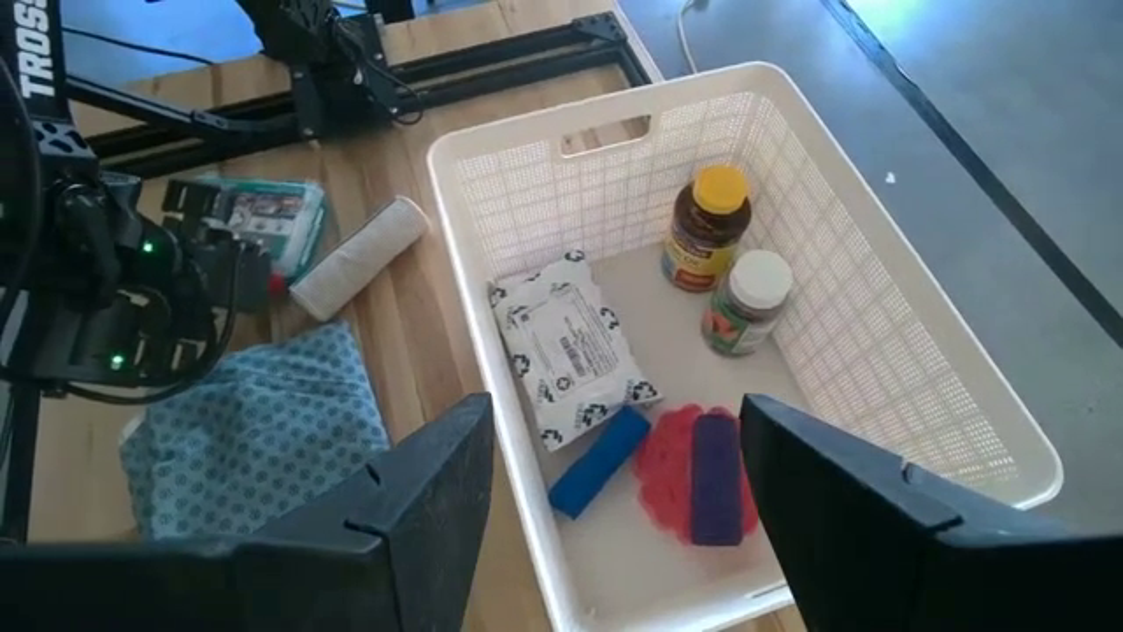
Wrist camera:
Does the white roll fall inside the right half of the frame?
Answer: No
Gust hitting the white roll on its outward-facing side: would it move left or right in the photo?
Answer: Right
